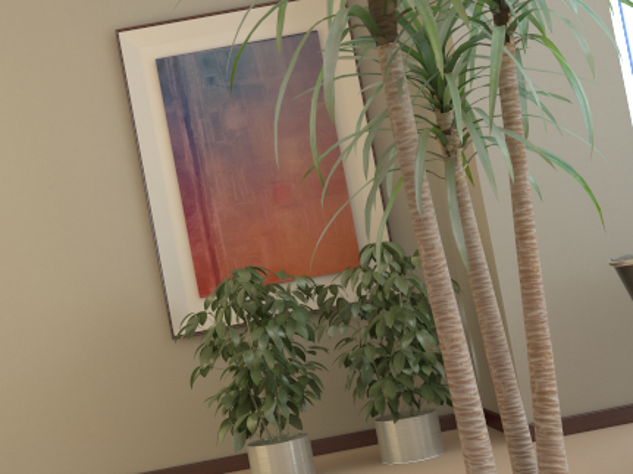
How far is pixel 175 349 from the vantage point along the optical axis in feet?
23.4

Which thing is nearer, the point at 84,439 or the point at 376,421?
the point at 376,421

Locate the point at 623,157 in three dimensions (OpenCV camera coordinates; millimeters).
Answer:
(1496, -387, 6451)

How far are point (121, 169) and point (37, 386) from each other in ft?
4.22

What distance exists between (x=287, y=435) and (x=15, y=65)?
2.53 meters

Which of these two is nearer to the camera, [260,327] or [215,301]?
[260,327]

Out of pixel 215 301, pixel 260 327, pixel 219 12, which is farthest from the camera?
pixel 219 12

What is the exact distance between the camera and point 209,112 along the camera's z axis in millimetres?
7153

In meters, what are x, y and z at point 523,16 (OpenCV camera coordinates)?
(0.39, -0.42, 2.50)

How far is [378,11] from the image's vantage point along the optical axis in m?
2.53

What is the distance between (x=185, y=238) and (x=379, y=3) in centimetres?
471

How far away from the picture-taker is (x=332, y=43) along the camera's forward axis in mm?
2248

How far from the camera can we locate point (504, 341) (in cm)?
263

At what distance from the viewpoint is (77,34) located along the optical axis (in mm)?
7142

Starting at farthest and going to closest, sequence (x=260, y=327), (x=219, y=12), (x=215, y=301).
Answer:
1. (x=219, y=12)
2. (x=215, y=301)
3. (x=260, y=327)

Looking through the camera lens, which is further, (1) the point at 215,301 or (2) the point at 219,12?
(2) the point at 219,12

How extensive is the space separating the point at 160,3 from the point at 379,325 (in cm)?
228

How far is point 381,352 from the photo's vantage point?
6.28 m

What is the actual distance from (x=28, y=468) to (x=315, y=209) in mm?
2129

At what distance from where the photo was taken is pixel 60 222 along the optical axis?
709cm

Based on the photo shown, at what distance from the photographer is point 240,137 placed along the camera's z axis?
717 cm

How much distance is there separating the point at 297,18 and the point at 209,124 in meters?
0.77

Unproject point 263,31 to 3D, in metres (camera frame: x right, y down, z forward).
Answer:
(-0.30, -1.14, 7.22)
